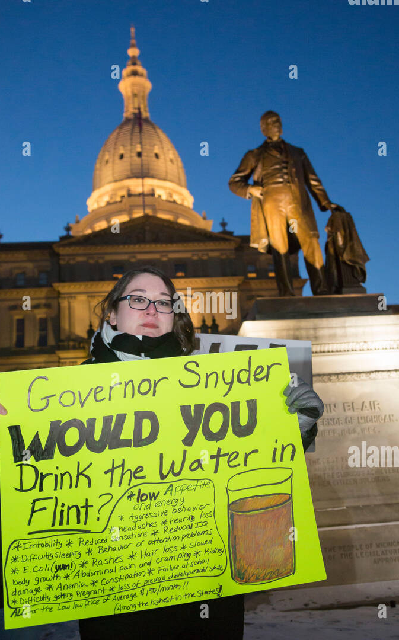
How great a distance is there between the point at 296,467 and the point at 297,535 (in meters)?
0.33

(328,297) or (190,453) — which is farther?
(328,297)

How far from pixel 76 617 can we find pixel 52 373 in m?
1.11

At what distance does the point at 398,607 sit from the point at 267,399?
3.27 metres

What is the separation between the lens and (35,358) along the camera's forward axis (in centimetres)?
5469

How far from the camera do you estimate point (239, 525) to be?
2.75 meters

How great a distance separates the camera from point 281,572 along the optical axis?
2.69 m

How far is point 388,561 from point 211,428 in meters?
3.84

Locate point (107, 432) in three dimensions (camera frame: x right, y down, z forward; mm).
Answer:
(-458, 560, 2793)

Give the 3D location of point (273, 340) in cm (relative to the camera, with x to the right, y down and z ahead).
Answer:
(46, 13, 348)

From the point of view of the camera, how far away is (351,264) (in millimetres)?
7844

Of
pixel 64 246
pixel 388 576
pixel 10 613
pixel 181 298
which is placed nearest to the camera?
pixel 10 613

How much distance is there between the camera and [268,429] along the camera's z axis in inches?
114

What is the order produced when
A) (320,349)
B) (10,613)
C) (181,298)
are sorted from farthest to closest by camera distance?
(320,349)
(181,298)
(10,613)

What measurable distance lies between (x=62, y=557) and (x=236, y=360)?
4.16 feet

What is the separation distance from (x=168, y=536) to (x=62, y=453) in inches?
25.4

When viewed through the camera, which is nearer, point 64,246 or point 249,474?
point 249,474

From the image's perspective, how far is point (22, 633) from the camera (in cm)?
310

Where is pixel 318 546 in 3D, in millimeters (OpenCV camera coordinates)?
(579, 1099, 2719)

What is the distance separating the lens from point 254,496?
9.16 feet

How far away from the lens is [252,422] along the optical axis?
114 inches

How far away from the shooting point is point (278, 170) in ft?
26.1

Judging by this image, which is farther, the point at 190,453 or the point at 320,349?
the point at 320,349
